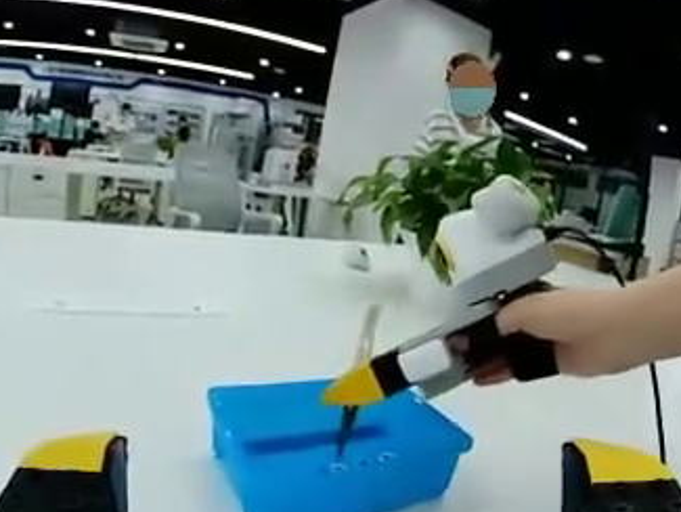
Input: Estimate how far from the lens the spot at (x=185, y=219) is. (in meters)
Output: 2.092m
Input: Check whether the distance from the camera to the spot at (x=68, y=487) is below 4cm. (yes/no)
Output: no
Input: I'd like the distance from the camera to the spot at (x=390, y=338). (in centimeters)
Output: 62.7cm
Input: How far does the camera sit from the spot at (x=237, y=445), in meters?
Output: 0.252m
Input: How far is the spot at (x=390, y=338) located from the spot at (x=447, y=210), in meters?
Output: 0.254m
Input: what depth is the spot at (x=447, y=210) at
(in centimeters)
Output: 74.3cm
